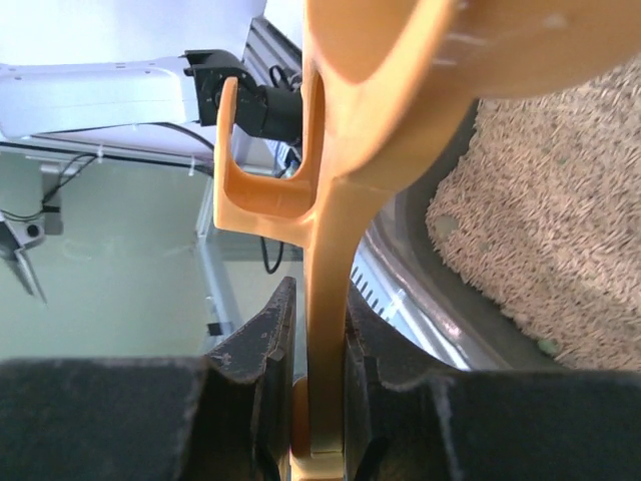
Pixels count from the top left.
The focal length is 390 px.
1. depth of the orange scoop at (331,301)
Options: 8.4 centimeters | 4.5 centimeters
8.4 centimeters
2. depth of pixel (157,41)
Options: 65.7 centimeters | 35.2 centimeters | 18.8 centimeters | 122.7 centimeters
65.7 centimeters
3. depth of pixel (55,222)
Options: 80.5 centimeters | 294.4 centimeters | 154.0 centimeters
80.5 centimeters
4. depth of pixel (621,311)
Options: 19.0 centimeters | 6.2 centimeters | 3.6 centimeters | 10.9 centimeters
19.0 centimeters
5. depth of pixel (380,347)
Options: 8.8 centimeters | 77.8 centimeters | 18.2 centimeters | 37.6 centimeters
8.8 centimeters
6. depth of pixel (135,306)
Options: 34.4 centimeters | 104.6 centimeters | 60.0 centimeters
104.6 centimeters
